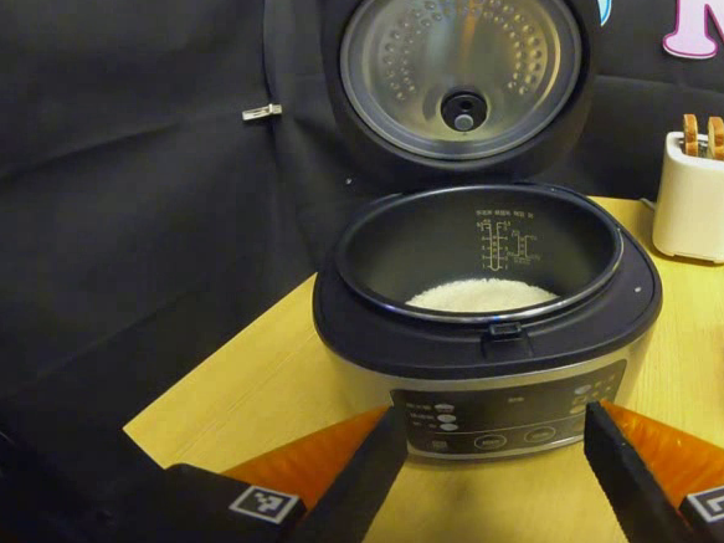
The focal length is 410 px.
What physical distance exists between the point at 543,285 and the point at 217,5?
94.9cm

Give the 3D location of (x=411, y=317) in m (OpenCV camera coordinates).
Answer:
(0.026, 0.028, 0.212)

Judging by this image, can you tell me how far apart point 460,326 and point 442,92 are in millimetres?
242

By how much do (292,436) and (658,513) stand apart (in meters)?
0.319

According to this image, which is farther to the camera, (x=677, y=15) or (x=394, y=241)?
(x=677, y=15)

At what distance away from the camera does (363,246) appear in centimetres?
31.7

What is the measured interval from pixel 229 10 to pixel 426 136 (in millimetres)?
775

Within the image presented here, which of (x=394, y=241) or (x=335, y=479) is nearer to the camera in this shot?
(x=335, y=479)

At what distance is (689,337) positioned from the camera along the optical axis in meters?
0.306

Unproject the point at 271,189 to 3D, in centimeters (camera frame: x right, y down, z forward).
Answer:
(-24.3, -22.7, 99.3)

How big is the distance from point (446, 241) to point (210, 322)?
2.339 ft

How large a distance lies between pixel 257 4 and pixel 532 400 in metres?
1.080

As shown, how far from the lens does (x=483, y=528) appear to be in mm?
214

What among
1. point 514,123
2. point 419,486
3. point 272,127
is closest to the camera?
point 419,486

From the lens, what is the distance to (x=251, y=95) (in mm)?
868

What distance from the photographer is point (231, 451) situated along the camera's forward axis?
32.1 cm

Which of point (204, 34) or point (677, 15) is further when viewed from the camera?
point (204, 34)

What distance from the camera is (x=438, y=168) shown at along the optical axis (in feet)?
1.157

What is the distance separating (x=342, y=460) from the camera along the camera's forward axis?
0.369ft

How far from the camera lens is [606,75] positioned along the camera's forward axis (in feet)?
1.843

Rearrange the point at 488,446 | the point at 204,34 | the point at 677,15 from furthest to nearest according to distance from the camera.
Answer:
1. the point at 204,34
2. the point at 677,15
3. the point at 488,446

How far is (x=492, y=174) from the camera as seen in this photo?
1.139 feet

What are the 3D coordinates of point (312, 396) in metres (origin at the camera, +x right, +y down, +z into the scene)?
(-0.055, 0.136, 0.370)
